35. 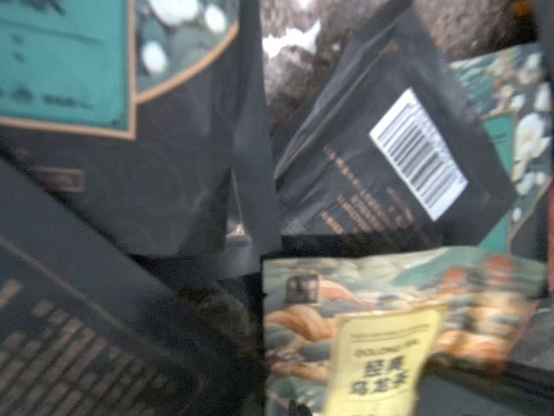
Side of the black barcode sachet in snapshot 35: right.
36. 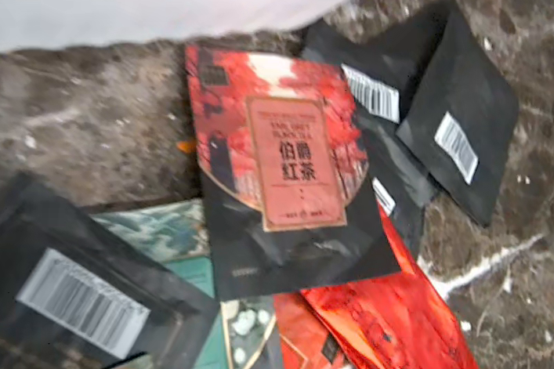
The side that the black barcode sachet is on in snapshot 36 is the left.
